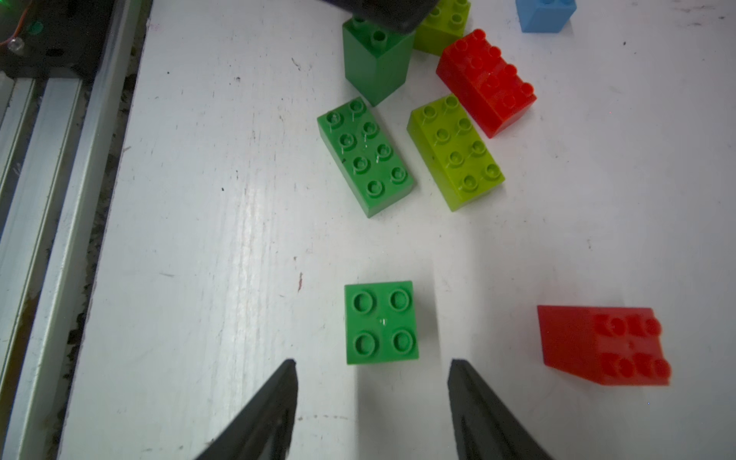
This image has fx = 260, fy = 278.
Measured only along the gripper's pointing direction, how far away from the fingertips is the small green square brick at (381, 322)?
2.3 cm

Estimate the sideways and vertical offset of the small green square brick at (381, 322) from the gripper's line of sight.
Right: 0.4 cm / up: 0.2 cm

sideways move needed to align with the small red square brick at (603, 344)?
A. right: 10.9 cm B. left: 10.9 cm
A.

